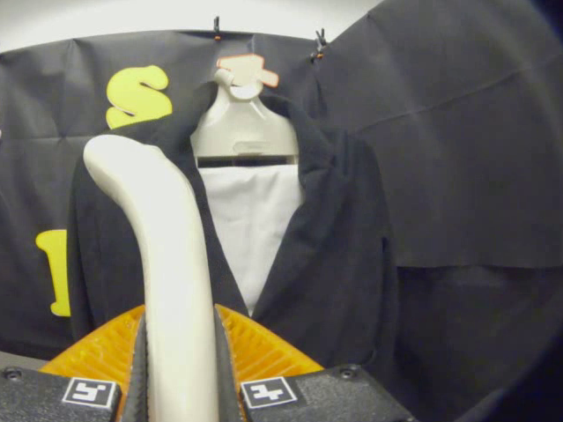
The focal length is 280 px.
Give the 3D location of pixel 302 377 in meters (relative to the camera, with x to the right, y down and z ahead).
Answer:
(0.012, 0.059, 0.075)

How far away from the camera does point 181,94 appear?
71.9cm

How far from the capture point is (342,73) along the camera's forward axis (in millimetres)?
780

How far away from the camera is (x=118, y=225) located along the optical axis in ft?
0.87

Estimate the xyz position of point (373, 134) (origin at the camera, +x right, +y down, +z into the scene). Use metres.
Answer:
(0.262, -0.223, 0.718)

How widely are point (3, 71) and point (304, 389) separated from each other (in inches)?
44.67

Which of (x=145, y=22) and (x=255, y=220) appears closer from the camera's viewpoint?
(x=255, y=220)

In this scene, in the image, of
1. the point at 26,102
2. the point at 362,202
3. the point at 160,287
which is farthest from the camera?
the point at 26,102

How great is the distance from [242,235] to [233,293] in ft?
0.25

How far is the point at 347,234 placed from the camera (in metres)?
0.35

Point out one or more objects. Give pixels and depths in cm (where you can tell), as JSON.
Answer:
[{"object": "garment steamer", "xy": [166, 260]}, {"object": "white shirt panel", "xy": [254, 224], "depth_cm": 32.4}, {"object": "dark jacket", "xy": [337, 260], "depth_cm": 34.3}, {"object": "pale mannequin form", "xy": [242, 128], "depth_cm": 34.3}]

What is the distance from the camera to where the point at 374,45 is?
62.7 centimetres

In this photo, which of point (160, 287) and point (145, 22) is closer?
point (160, 287)

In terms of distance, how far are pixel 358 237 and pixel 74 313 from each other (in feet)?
1.24

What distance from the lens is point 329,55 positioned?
81.1 centimetres

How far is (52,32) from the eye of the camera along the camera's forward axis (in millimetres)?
532

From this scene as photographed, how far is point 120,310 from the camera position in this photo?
0.26 meters

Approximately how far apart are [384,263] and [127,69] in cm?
86.1
